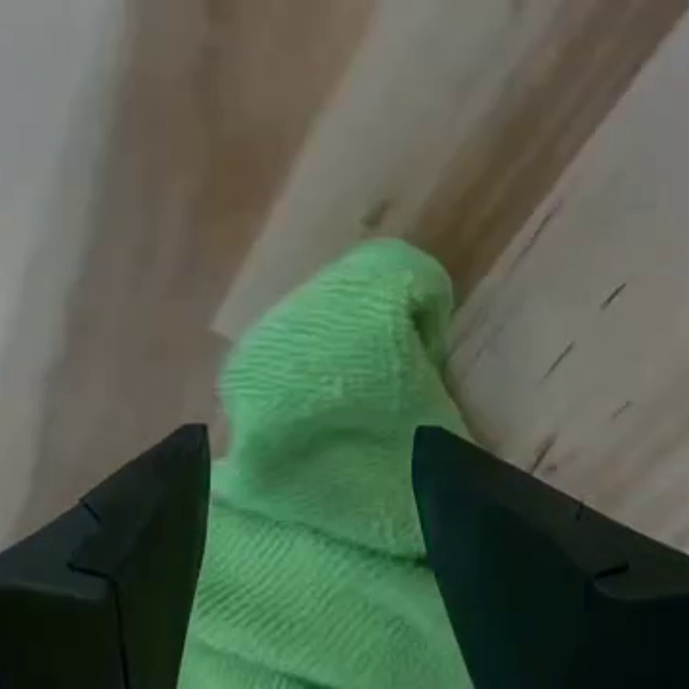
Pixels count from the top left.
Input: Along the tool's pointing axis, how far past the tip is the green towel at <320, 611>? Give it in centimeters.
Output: 1.8 cm
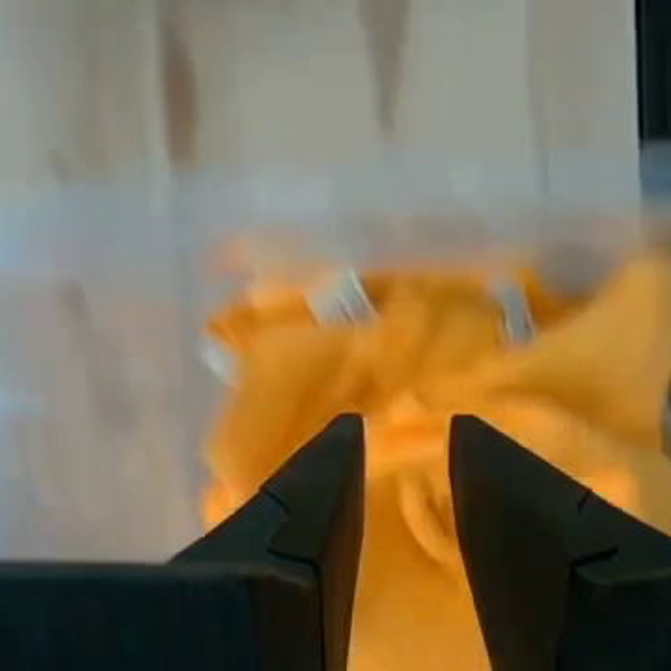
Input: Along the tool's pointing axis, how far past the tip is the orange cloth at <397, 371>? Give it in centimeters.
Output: 9.4 cm
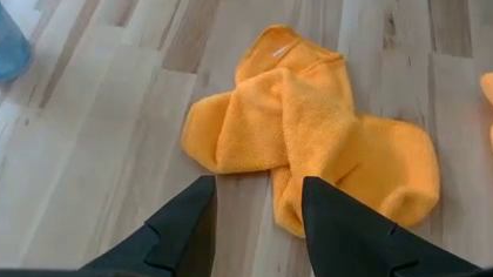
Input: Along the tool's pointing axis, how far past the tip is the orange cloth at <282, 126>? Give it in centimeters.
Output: 19.9 cm
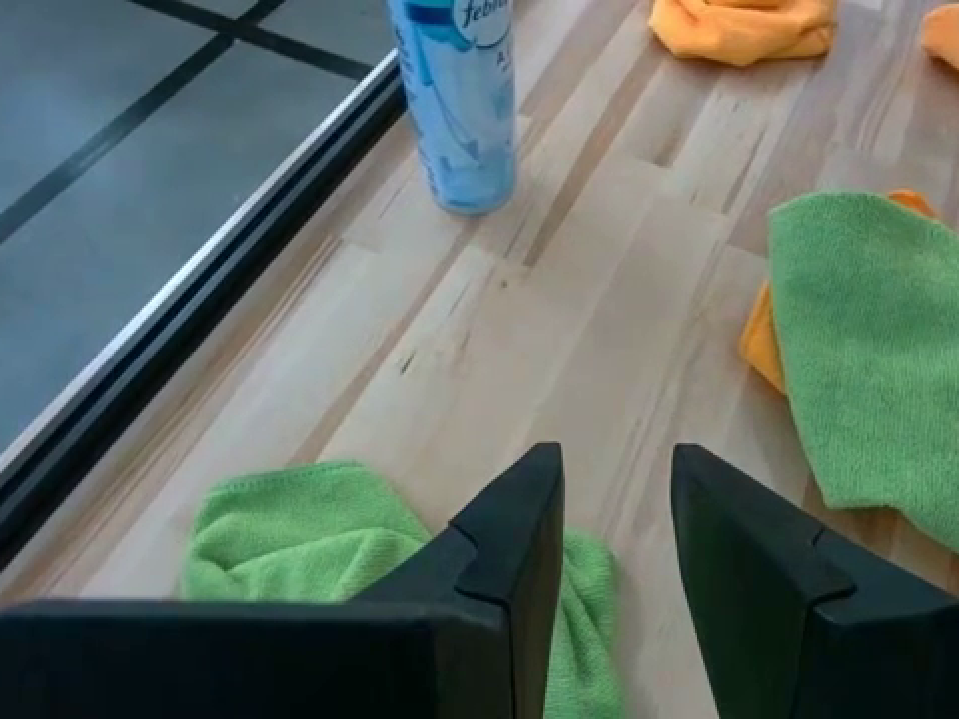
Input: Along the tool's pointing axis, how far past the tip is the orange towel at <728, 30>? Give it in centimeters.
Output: 41.7 cm
